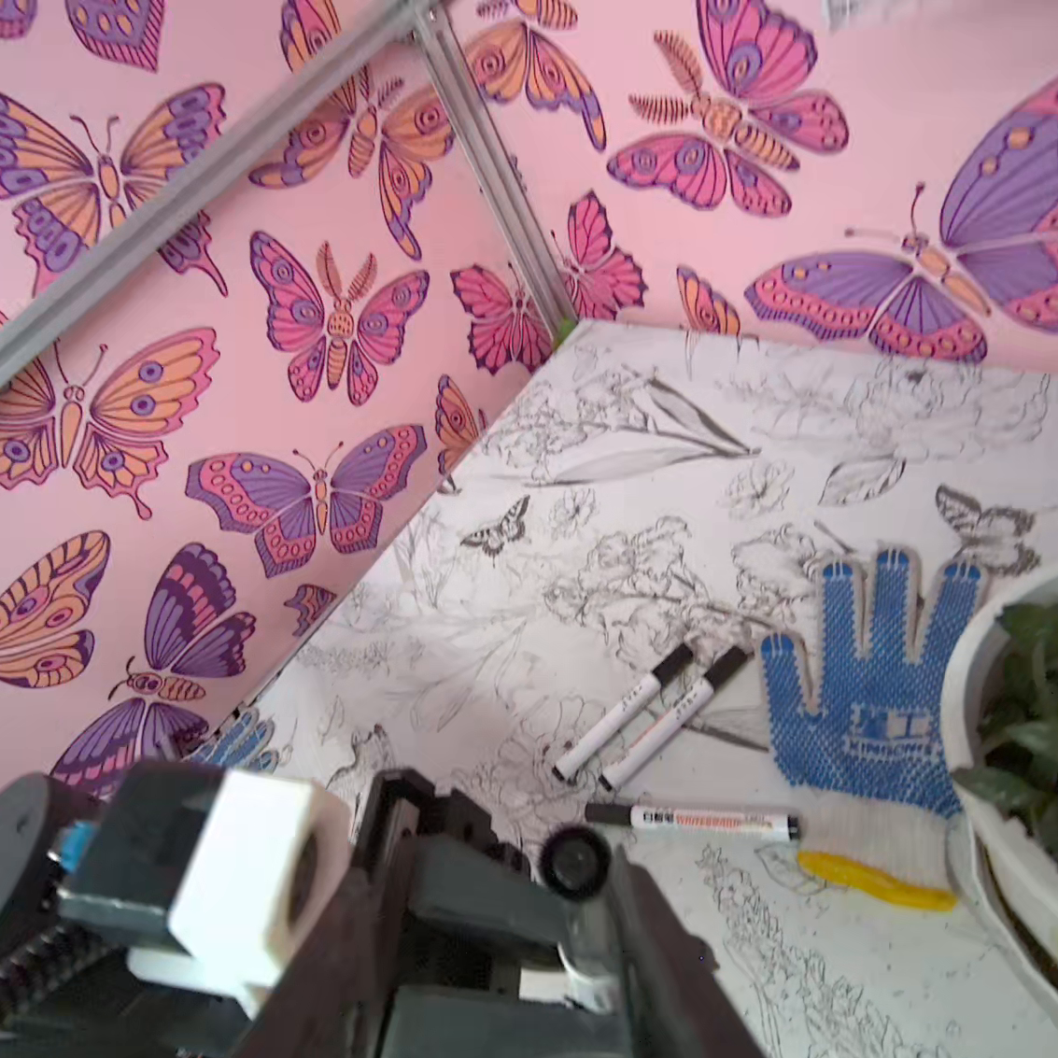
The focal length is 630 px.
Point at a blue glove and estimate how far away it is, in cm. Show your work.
Pixel: (869, 698)
Edges: (850, 795), (880, 552)
Apparent size = sqrt((880 - 850)^2 + (795 - 552)^2) = 245 px
Real size ≈ 16.6 cm
Depth = focal length * real size / apparent size = 630 * 16.6 / 245 = 42.7 cm
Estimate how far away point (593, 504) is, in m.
0.635
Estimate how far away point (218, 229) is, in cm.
63.0
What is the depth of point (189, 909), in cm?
11.6
